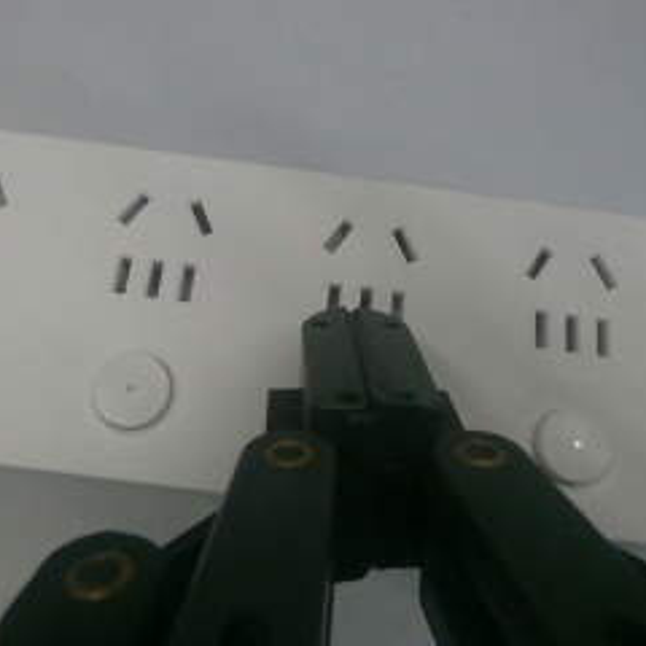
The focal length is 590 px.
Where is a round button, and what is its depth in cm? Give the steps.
Pixel: (130, 394)
Endpoints: (92, 391), (170, 391)
Span in the image = 170 - 92 = 78 px
Actual span ~ 1.4 cm
Distance from the camera = focal length * actual span / span in the image = 590 * 1.4 / 78 = 10.6 cm
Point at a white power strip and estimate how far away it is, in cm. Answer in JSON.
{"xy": [39, 297], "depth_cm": 11.2}
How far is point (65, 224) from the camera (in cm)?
11.6
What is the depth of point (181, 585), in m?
0.060
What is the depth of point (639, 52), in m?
0.174
